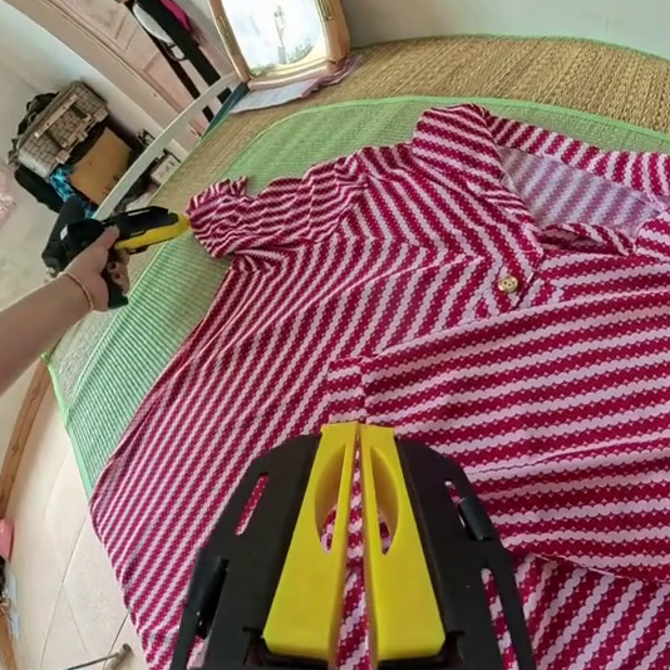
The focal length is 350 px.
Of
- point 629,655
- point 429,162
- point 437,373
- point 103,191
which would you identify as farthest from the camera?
point 103,191

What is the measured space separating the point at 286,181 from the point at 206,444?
11.95 inches

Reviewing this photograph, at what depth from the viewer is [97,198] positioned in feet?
5.05

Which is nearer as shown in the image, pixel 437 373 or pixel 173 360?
pixel 437 373

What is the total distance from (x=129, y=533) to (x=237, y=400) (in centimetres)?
17.9

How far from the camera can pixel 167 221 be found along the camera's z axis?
0.42 m

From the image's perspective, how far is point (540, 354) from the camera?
18.9 centimetres

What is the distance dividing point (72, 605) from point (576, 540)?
2.05 m

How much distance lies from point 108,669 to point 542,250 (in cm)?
178.2

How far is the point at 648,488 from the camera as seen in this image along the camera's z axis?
0.12 metres

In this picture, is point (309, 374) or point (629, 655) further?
point (309, 374)

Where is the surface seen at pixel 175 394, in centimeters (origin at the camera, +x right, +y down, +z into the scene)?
(-16.0, 5.2, 33.1)

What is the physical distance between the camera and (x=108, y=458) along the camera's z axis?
1.126 feet

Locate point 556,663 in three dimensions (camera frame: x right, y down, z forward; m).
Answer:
(0.110, 0.148, 0.098)

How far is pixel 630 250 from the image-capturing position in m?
0.19

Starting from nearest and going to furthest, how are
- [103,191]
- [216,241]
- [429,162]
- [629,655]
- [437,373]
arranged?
[629,655]
[437,373]
[429,162]
[216,241]
[103,191]

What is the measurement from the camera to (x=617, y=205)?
0.21 metres

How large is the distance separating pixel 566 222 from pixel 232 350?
0.947 ft

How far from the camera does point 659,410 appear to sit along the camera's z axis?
0.14 m

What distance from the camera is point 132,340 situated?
1.450 feet

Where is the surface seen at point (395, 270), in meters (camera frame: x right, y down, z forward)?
(0.046, -0.051, 0.277)

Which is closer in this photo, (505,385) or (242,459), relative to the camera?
(505,385)

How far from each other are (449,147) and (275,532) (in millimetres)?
320
